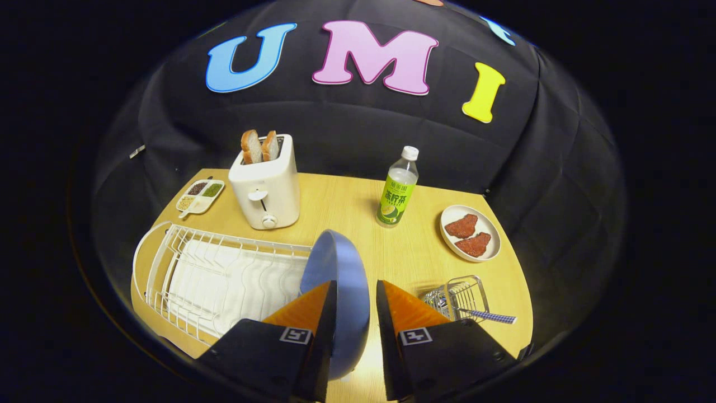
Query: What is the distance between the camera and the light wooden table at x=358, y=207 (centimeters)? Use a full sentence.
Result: The light wooden table at x=358, y=207 appears at a camera distance of 46.1 cm.
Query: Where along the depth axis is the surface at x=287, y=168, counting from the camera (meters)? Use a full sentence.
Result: From the lens, the surface at x=287, y=168 is about 0.293 m away.
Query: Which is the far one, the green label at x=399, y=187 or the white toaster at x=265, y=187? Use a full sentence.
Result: Comparing the white toaster at x=265, y=187 and the green label at x=399, y=187, the more distant object is the green label.
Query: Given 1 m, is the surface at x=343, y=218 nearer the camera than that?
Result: yes
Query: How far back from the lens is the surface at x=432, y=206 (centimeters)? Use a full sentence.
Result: The surface at x=432, y=206 has a depth from the camera of 50.4 cm.
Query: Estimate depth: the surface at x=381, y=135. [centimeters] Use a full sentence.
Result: Looking through the camera, the surface at x=381, y=135 is about 52.9 cm away.
